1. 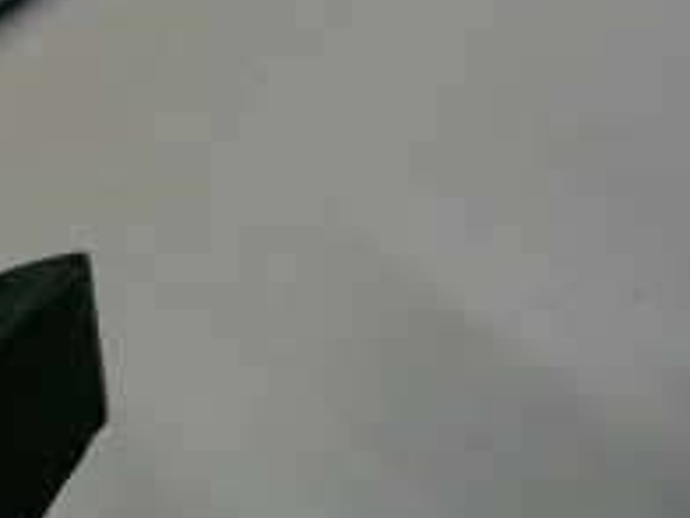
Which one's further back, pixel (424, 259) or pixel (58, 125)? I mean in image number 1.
Pixel (58, 125)
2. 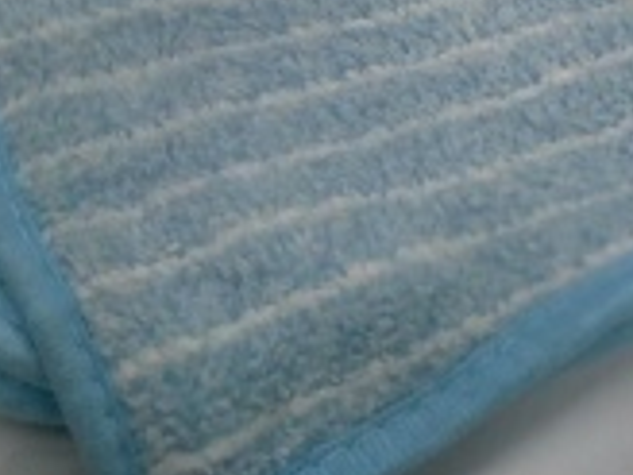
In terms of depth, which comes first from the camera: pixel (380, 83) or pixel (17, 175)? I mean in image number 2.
Pixel (17, 175)
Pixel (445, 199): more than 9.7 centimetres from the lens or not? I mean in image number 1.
Yep
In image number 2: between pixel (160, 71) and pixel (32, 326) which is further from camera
Pixel (160, 71)
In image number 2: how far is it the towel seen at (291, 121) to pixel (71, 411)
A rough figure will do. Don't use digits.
Six centimetres
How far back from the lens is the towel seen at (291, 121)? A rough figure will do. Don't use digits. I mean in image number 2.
Fifteen centimetres
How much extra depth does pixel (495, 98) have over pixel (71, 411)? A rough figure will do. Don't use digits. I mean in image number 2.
Four centimetres
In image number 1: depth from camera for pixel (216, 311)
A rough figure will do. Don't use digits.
Sixteen centimetres
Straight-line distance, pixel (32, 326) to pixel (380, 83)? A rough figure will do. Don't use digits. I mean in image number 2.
Eight centimetres
